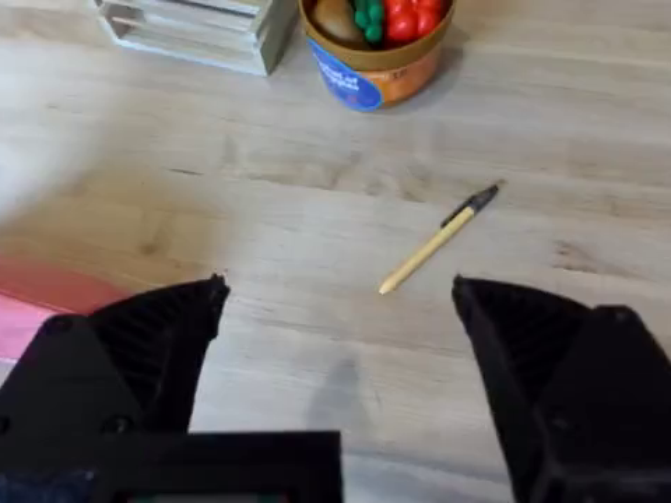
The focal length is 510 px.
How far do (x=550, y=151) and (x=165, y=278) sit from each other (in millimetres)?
378

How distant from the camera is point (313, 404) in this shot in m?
0.422

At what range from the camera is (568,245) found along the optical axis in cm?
44.9

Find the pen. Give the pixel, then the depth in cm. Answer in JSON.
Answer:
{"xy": [438, 239], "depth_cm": 45.5}

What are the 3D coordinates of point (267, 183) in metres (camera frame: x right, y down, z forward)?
(-0.066, -0.066, 0.495)

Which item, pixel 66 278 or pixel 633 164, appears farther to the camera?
pixel 633 164

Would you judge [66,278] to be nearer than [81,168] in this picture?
Yes

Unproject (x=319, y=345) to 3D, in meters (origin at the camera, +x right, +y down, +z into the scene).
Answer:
(-0.014, 0.081, 0.438)

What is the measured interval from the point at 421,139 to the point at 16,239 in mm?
407

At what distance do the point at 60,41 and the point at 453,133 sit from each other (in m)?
0.452

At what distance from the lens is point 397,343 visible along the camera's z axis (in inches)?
17.05

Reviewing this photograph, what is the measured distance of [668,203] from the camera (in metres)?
0.455

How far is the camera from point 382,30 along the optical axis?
43.5cm

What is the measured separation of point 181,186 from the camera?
50.2cm

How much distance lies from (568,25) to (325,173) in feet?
0.994

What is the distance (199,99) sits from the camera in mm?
535

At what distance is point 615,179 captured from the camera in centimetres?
46.8

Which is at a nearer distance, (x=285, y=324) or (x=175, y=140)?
(x=285, y=324)
